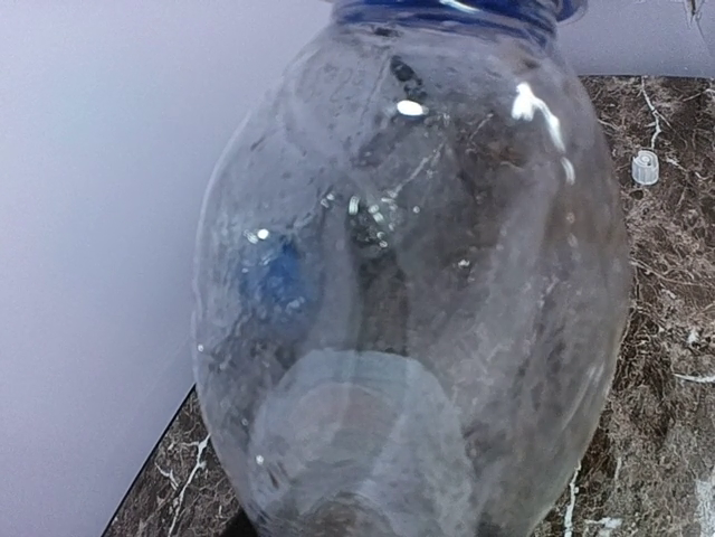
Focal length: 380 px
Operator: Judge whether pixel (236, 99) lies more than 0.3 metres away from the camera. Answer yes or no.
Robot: yes
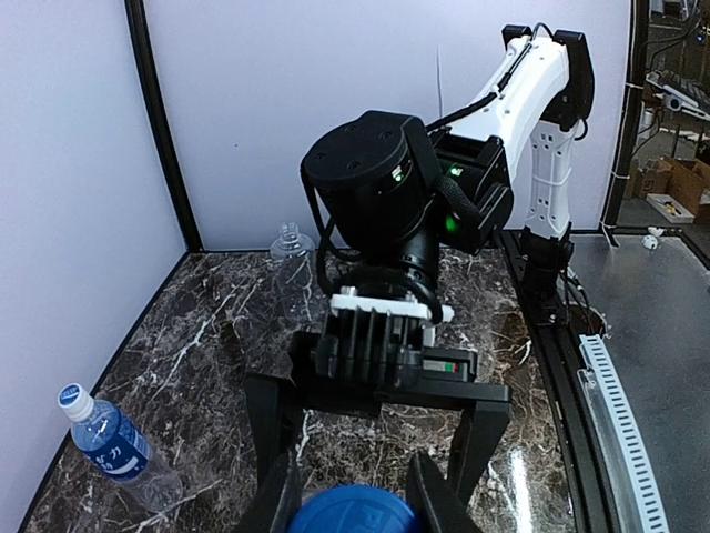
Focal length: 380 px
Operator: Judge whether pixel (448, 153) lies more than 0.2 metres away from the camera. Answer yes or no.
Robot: yes
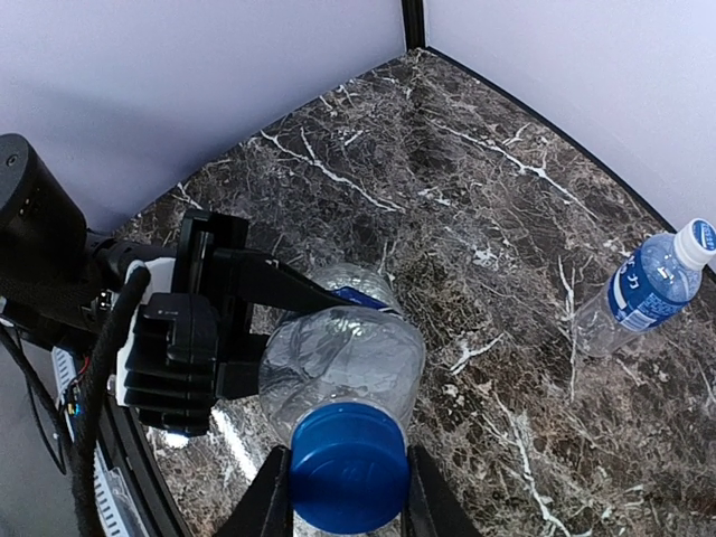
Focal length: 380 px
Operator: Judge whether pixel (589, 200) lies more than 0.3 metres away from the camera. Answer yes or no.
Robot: yes
